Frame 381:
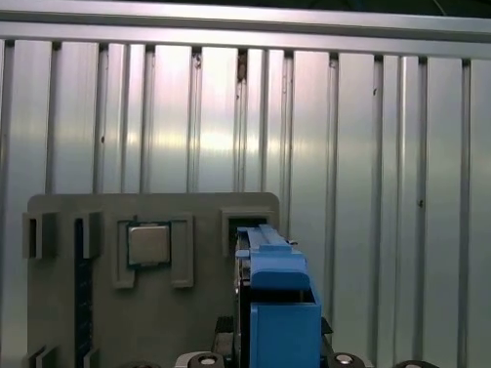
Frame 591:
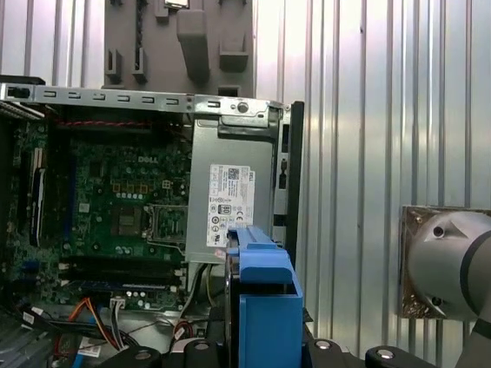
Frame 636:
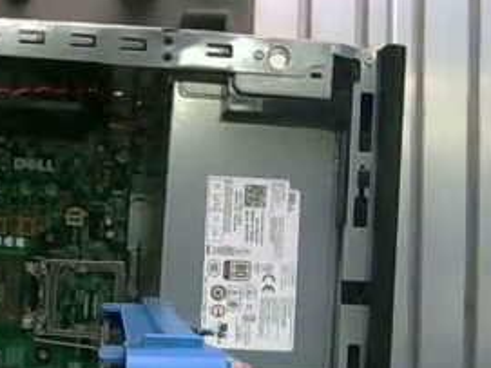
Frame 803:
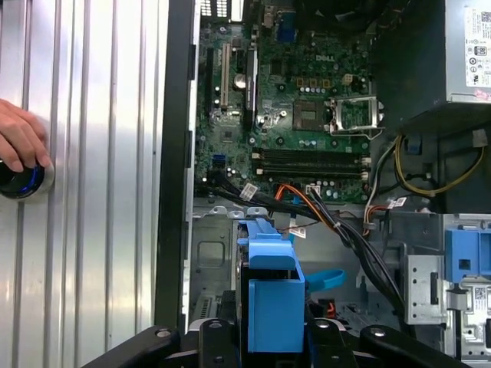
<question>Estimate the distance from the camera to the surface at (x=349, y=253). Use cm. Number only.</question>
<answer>43.0</answer>
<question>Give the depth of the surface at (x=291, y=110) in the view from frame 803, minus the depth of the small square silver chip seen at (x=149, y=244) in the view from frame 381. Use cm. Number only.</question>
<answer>10.8</answer>
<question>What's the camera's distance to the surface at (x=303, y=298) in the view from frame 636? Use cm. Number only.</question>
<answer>33.3</answer>
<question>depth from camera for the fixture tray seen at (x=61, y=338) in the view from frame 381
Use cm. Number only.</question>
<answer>31.2</answer>
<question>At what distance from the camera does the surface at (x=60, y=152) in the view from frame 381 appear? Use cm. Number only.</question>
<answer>32.8</answer>
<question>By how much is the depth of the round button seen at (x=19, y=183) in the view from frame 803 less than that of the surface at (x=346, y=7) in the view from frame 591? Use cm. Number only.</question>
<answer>14.2</answer>
